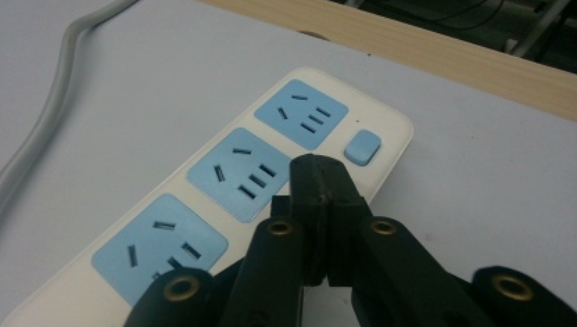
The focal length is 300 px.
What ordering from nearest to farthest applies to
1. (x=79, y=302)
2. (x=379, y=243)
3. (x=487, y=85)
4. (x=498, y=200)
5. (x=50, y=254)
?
1. (x=379, y=243)
2. (x=79, y=302)
3. (x=50, y=254)
4. (x=498, y=200)
5. (x=487, y=85)

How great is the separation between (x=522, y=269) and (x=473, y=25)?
1.213 m

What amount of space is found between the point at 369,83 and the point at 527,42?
100.7 centimetres

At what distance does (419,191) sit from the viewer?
15.7 cm

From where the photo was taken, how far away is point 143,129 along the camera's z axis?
0.553ft

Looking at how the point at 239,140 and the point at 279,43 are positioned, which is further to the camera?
the point at 279,43

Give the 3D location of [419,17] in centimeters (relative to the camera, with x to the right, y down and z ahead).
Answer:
(48.1, -53.8, 110.1)

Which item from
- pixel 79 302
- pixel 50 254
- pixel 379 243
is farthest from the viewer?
pixel 50 254

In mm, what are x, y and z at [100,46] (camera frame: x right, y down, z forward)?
(-130, -81, 206)

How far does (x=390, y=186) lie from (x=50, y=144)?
0.181 m

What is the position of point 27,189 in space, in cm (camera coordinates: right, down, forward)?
(-12.6, 1.2, 14.4)

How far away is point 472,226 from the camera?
0.486 feet

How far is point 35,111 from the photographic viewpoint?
17.1 cm

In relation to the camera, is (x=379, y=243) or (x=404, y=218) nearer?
(x=379, y=243)

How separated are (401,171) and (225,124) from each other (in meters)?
0.102

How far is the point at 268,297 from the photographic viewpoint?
0.054 meters

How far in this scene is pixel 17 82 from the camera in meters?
0.183

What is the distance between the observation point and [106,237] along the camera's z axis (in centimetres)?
10.5

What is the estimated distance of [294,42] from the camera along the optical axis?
22.1 cm

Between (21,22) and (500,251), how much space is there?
0.333 m

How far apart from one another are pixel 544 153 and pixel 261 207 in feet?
0.573

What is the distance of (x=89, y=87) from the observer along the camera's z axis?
0.184 m

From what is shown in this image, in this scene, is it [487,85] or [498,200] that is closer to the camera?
[498,200]
